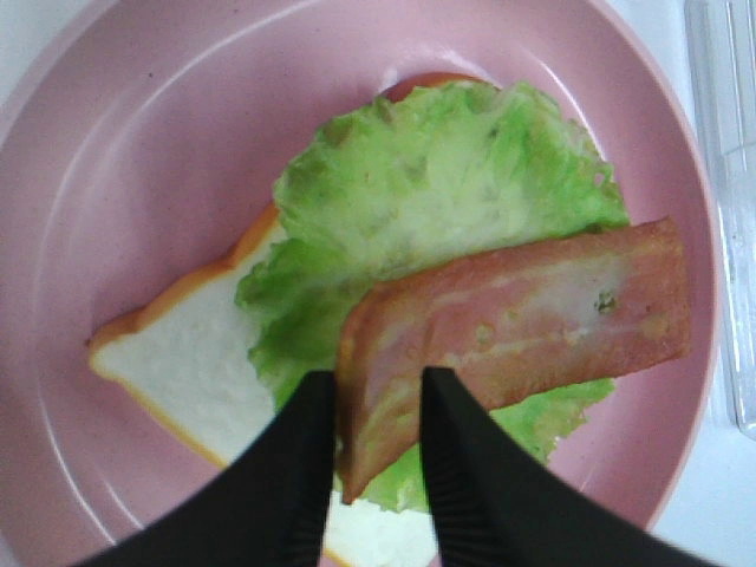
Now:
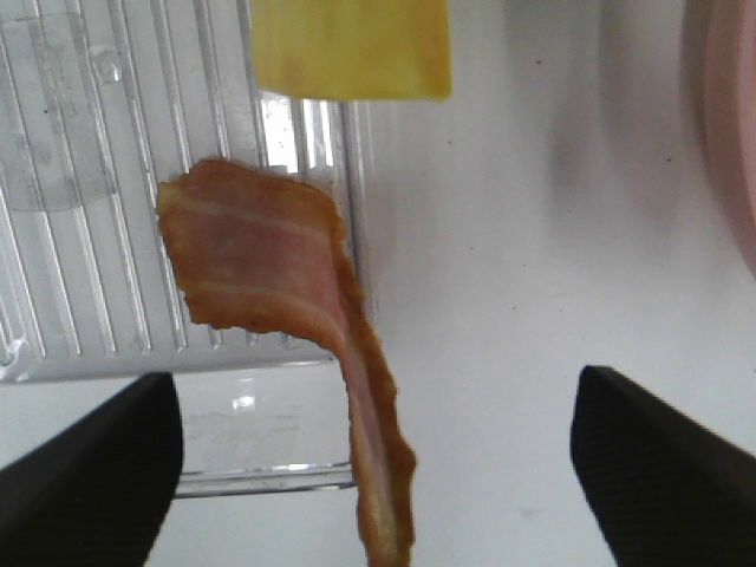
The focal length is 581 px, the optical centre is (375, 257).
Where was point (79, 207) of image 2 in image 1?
out of view
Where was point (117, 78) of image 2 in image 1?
out of view
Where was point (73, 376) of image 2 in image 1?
out of view
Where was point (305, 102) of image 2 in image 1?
out of view
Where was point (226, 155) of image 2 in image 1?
out of view
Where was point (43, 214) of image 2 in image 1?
out of view
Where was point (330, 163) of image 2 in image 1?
out of view
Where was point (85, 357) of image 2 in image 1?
out of view
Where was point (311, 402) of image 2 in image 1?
out of view
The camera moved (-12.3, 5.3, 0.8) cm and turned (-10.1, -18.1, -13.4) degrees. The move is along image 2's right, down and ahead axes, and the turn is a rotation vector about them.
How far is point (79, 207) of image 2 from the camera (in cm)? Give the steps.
Match in image 1: out of view, so can't triangulate
Depth: about 16.9 cm
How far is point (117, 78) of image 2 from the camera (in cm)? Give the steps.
Match in image 1: out of view, so can't triangulate
Depth: about 15.9 cm
